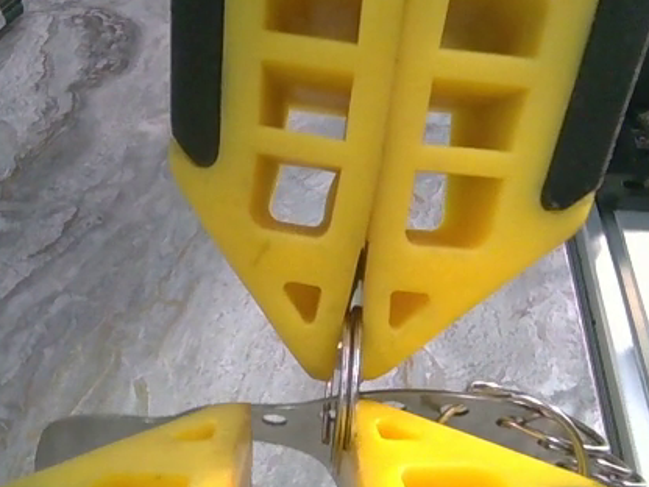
<question>distance from the spot at pixel (x=7, y=469) to the spot at pixel (x=612, y=261)? I need it in inches.</question>
<answer>11.7in</answer>
<question>Does the camera see the spot at pixel (x=56, y=61) from a shorter distance than the spot at pixel (x=624, y=102)?</question>
<answer>No</answer>
<question>Does the gap between the lens and the spot at pixel (x=88, y=417) exceed 4.4in?</question>
<answer>Yes</answer>
<question>How far back from the lens is the spot at pixel (x=612, y=261)? I need it in inches.</question>
<answer>12.5in</answer>
<question>distance from the spot at pixel (x=88, y=417) to the spot at pixel (x=56, y=61)? I need it in inches.</question>
<answer>11.5in</answer>
<question>Which sits in front relative to the camera, the spot at pixel (x=378, y=149) or the spot at pixel (x=7, y=469)?</question>
<answer>The spot at pixel (x=378, y=149)</answer>
<question>Between the spot at pixel (x=378, y=149) and the spot at pixel (x=211, y=423), what's the distance? I need it in inches.</question>
<answer>1.7in</answer>
